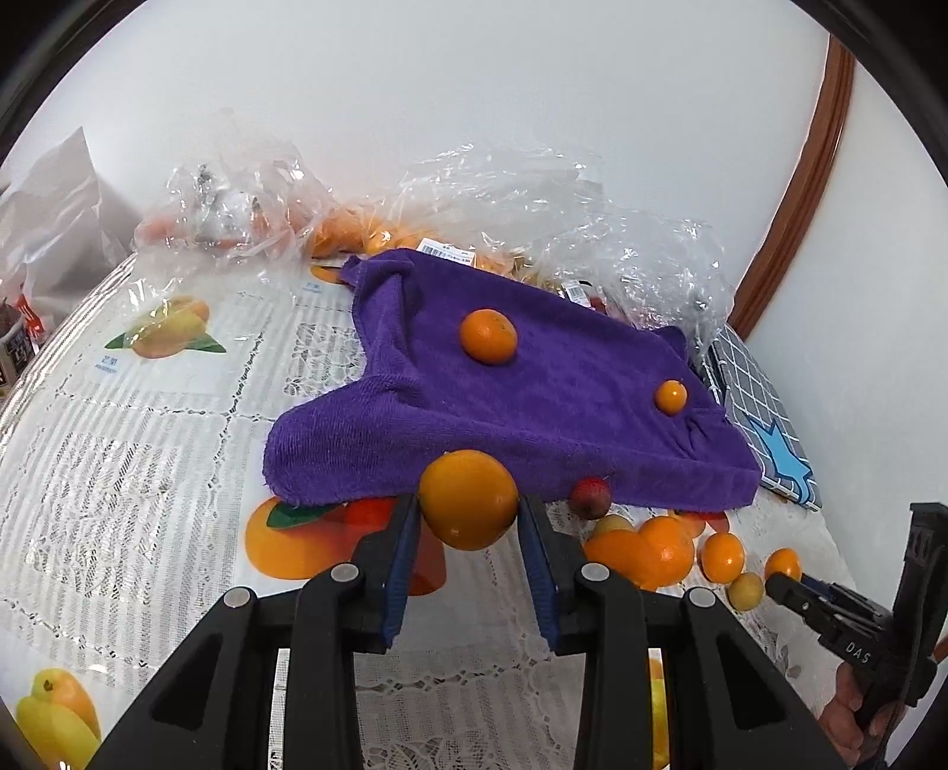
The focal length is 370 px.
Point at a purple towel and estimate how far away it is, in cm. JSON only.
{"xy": [564, 413], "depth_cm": 25.4}
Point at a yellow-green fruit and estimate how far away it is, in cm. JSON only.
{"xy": [745, 592], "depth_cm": 16.4}
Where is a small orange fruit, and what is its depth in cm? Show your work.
Position in the image: (489, 335)
Opposite edges: (460, 336), (516, 336)
Size in the image = 516 - 460 = 56 px
Actual size ≈ 4.0 cm
Depth = focal length * actual size / size in the image = 370 * 4.0 / 56 = 26.4 cm
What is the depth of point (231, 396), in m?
0.16
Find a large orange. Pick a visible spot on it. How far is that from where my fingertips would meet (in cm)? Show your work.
Where the fingertips would meet: pixel (467, 505), depth ≈ 13.1 cm
Large orange: pixel (466, 490), depth ≈ 10.9 cm
Forward = object depth - fingertip depth = 10.9 - 13.1 = -2.2 cm
Right of the fingertips ≈ -0.1 cm
Down from the fingertips ≈ -1.1 cm
Straight-line distance = sqrt(forward^2 + right^2 + down^2) = sqrt((-2.2)^2 + (-0.1)^2 + (-1.1)^2) = 2.5 cm
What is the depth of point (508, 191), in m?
0.37
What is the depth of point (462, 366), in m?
0.25
